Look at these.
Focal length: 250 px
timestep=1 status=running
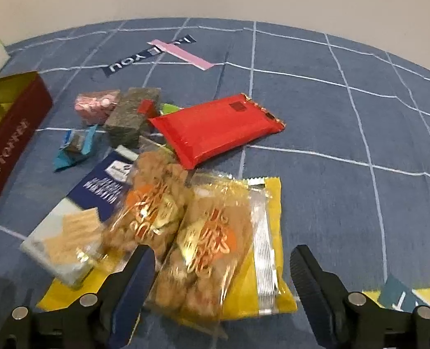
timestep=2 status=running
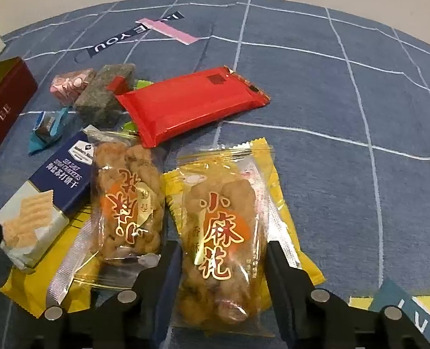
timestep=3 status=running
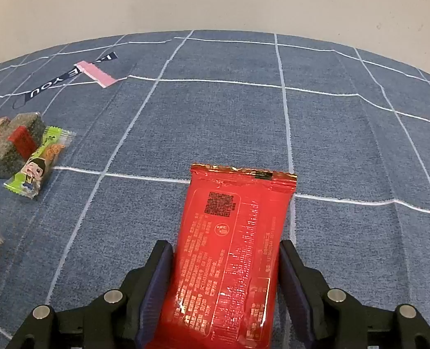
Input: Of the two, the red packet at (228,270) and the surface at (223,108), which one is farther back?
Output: the surface at (223,108)
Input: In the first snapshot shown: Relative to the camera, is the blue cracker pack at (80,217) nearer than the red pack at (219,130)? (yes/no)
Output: yes
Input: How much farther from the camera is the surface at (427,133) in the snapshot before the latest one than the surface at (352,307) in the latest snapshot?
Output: 12.0 cm
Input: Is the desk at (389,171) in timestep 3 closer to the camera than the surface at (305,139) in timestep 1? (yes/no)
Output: yes
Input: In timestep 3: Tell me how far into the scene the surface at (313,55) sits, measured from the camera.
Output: 28.1 cm
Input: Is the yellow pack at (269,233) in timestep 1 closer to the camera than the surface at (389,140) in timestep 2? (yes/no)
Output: yes
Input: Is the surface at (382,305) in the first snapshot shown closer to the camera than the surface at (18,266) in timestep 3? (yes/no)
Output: no
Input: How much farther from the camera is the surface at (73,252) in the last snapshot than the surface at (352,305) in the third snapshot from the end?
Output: 6.1 cm
